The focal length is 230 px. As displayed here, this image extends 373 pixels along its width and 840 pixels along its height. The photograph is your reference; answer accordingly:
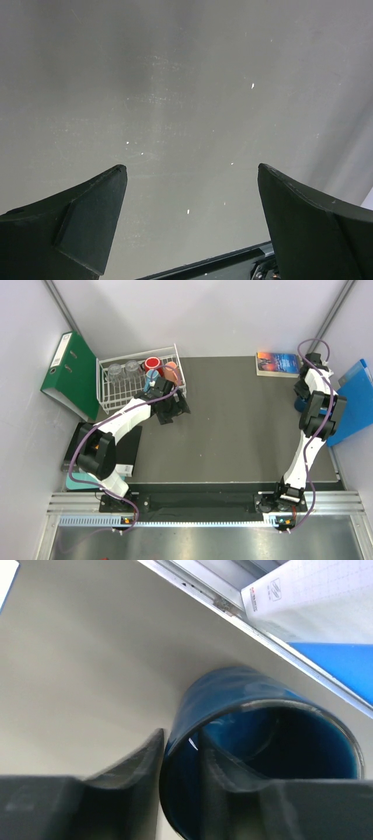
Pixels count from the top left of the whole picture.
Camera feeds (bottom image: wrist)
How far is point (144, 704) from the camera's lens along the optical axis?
0.583 feet

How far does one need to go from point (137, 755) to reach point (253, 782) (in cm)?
5.1

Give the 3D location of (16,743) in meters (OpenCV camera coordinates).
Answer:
(-0.144, 0.035, 0.191)

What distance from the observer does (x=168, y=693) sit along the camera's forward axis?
0.175 metres

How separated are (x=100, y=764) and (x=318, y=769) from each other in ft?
0.541

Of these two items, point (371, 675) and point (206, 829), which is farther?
point (371, 675)

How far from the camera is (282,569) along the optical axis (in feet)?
0.357

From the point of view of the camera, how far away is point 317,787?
0.033m

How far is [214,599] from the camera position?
0.155m

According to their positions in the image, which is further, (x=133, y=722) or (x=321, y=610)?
(x=133, y=722)

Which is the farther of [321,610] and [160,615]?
[160,615]

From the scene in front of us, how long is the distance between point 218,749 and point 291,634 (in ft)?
0.308

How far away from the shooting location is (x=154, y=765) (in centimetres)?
9.4

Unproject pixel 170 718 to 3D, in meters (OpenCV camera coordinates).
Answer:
(-0.013, 0.013, 0.181)

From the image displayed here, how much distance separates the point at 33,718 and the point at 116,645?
9.3 centimetres

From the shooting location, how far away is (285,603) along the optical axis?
116 millimetres

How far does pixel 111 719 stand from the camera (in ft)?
0.598
